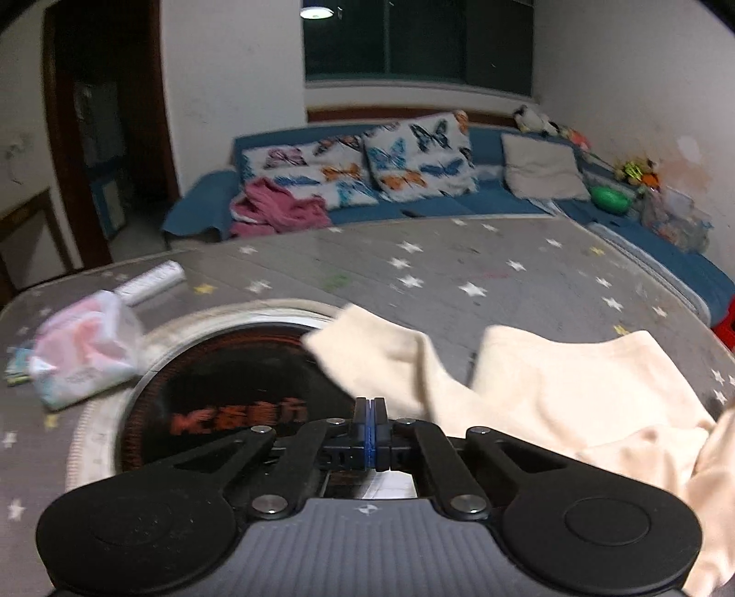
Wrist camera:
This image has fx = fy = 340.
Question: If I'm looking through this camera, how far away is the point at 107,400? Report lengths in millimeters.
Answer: approx. 250 millimeters

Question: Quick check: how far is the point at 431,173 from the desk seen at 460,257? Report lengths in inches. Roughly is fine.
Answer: approx. 57 inches

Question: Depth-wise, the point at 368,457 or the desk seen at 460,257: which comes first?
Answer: the point at 368,457

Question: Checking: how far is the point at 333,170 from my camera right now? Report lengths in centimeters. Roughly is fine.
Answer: approx. 158 centimeters

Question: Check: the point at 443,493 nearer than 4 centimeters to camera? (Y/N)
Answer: N

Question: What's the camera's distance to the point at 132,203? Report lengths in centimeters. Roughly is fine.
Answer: approx. 270 centimeters

